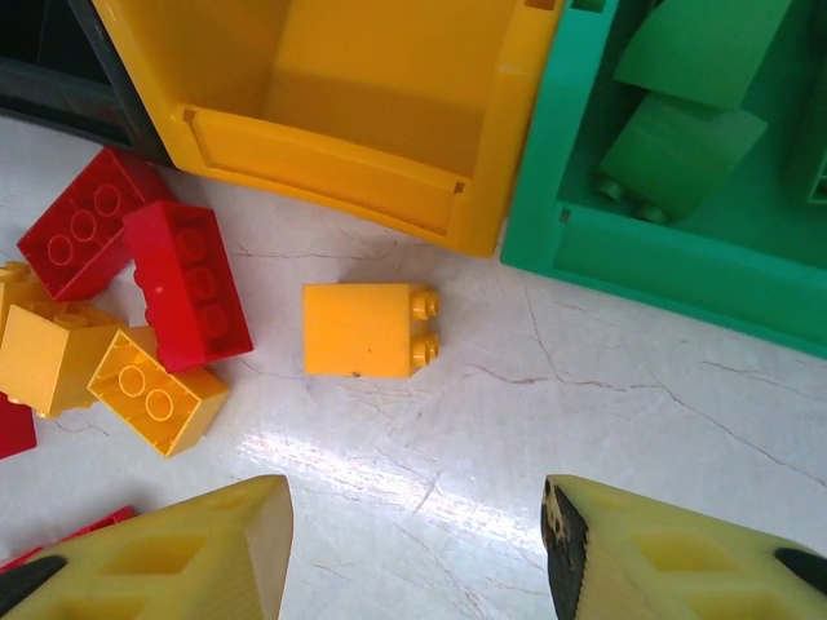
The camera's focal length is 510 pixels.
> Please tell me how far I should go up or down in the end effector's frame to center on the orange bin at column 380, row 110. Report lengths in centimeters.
5.6 centimeters up.
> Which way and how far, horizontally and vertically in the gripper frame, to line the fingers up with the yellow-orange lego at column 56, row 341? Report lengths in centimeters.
14.5 centimeters to the left, 2.9 centimeters down.
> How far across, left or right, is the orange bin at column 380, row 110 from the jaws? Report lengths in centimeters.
1.2 centimeters to the left.
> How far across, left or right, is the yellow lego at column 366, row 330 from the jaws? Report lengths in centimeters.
1.6 centimeters to the left.
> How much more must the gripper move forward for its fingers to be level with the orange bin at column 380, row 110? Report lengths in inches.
5.4 inches.
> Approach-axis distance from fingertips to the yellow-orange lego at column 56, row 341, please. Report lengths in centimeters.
11.0 centimeters.
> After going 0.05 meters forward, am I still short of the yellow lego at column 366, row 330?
Yes.
